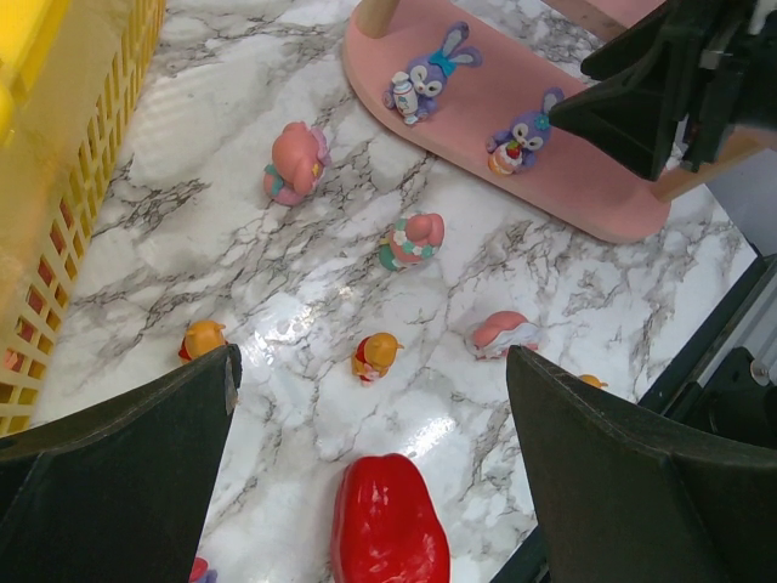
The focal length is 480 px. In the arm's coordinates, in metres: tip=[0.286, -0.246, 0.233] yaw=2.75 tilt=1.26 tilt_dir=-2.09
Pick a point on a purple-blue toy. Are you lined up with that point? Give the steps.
Purple-blue toy: at (529, 128)
Going straight down, the gripper lands at: (274, 425)
Offset right in the picture ≈ 0.186 m
Offset up in the picture ≈ 0.249 m
Picture right, in the arm's axes = (cos(yaw), sin(yaw)) = (cos(2.75), sin(2.75)) = (-0.924, 0.382)
Picture up, in the arm's axes = (-sin(yaw), cos(yaw)) = (-0.382, -0.924)
Move = offset right × picture right + offset up × picture up = 0.186 × (-0.924, 0.382) + 0.249 × (-0.382, -0.924) = (-0.267, -0.159) m
Goal = tip + move = (0.286, -0.246) + (-0.267, -0.159) = (0.019, -0.405) m
Distance to move = √((-0.267)² + (-0.159)²) = 0.311 m
Lined up (within 0.02 m)? 0.311 ≥ 0.02, so no
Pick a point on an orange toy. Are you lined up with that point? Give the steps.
Orange toy: at (373, 357)
Going straight down, the gripper lands at: (274, 425)
Offset right in the picture ≈ 0.060 m
Offset up in the picture ≈ 0.045 m
Picture right, in the arm's axes = (cos(yaw), sin(yaw)) = (cos(2.75), sin(2.75)) = (-0.924, 0.382)
Picture up, in the arm's axes = (-sin(yaw), cos(yaw)) = (-0.382, -0.924)
Move = offset right × picture right + offset up × picture up = 0.060 × (-0.924, 0.382) + 0.045 × (-0.382, -0.924) = (-0.073, -0.019) m
Goal = tip + move = (0.286, -0.246) + (-0.073, -0.019) = (0.213, -0.265) m
Distance to move = √((-0.073)² + (-0.019)²) = 0.075 m
Lined up (within 0.02 m)? 0.075 ≥ 0.02, so no
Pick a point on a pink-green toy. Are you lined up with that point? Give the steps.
Pink-green toy: at (414, 239)
Going straight down, the gripper lands at: (274, 425)
Offset right in the picture ≈ 0.085 m
Offset up in the picture ≈ 0.132 m
Picture right, in the arm's axes = (cos(yaw), sin(yaw)) = (cos(2.75), sin(2.75)) = (-0.924, 0.382)
Picture up, in the arm's axes = (-sin(yaw), cos(yaw)) = (-0.382, -0.924)
Move = offset right × picture right + offset up × picture up = 0.085 × (-0.924, 0.382) + 0.132 × (-0.382, -0.924) = (-0.129, -0.089) m
Goal = tip + move = (0.286, -0.246) + (-0.129, -0.089) = (0.157, -0.335) m
Distance to move = √((-0.129)² + (-0.089)²) = 0.157 m
Lined up (within 0.02 m)? 0.157 ≥ 0.02, so no
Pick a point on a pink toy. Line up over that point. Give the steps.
Pink toy: at (300, 151)
Going straight down, the gripper lands at: (274, 425)
Offset right in the picture ≈ -0.006 m (measured in the arm's xy plane; from this camera angle, the point appears right of the landing spot)
Offset up in the picture ≈ 0.188 m
Picture right, in the arm's axes = (cos(yaw), sin(yaw)) = (cos(2.75), sin(2.75)) = (-0.924, 0.382)
Picture up, in the arm's axes = (-sin(yaw), cos(yaw)) = (-0.382, -0.924)
Move = offset right × picture right + offset up × picture up = -0.006 × (-0.924, 0.382) + 0.188 × (-0.382, -0.924) = (-0.066, -0.176) m
Goal = tip + move = (0.286, -0.246) + (-0.066, -0.176) = (0.220, -0.422) m
Distance to move = √((-0.066)² + (-0.176)²) = 0.188 m
Lined up before moving (within 0.02 m)? 0.188 ≥ 0.02, so no
